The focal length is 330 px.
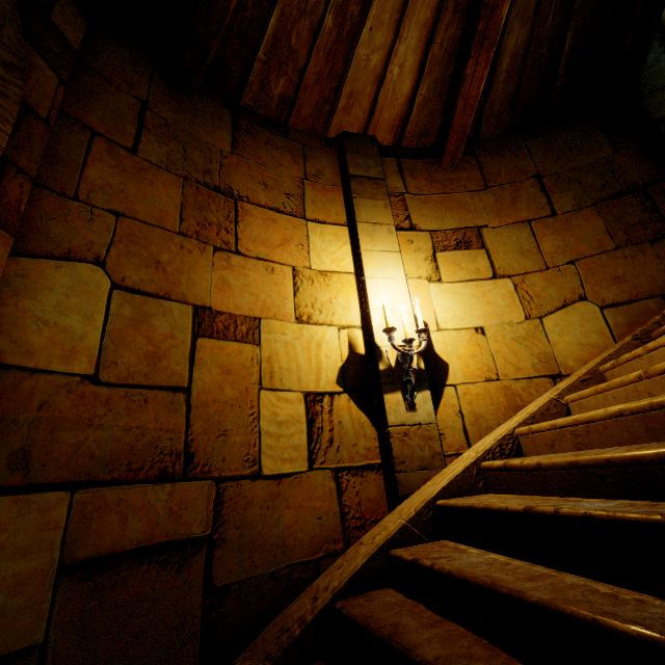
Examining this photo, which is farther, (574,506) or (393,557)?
(393,557)

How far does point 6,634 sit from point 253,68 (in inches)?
185

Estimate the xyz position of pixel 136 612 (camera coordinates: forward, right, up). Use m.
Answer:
(1.78, -1.05, -1.50)

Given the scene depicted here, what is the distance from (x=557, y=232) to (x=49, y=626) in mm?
5260

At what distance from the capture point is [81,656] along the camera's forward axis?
1.60 meters

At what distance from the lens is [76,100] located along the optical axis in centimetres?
252

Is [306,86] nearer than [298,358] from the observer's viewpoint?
No

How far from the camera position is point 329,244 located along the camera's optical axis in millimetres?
3654

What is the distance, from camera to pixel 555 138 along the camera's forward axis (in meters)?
4.32

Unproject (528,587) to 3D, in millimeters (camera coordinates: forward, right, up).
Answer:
(1345, 792, -1032)

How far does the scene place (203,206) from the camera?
3029mm

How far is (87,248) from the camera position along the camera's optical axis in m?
2.23

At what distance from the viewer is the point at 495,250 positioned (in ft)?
13.0

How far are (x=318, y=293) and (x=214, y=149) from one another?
1814 mm

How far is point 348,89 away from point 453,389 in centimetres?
357

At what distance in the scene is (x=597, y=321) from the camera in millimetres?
3447

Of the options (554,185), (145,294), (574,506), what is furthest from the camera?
(554,185)

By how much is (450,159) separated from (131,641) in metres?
5.38

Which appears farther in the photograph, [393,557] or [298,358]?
[298,358]

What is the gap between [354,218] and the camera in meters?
3.77

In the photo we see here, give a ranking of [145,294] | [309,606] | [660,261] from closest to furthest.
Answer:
1. [309,606]
2. [145,294]
3. [660,261]

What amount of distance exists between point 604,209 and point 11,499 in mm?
5616

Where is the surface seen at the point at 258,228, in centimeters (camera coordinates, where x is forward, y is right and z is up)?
(332, -74, 104)
